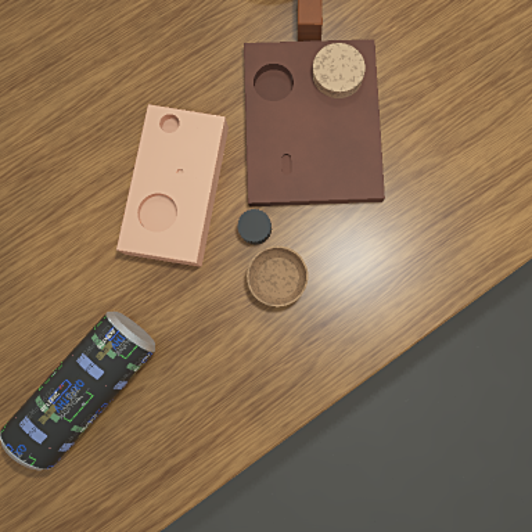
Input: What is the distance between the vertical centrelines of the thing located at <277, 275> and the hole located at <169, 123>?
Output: Approximately 173 mm.
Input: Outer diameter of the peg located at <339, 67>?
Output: Approximately 49 mm.
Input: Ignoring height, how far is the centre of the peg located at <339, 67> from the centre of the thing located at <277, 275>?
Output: Approximately 205 mm.
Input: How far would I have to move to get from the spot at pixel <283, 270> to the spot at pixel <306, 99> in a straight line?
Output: Approximately 167 mm.
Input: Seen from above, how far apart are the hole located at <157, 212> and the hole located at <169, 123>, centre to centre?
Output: Approximately 85 mm.
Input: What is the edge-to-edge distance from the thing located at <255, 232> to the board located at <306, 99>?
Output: Approximately 6 mm.
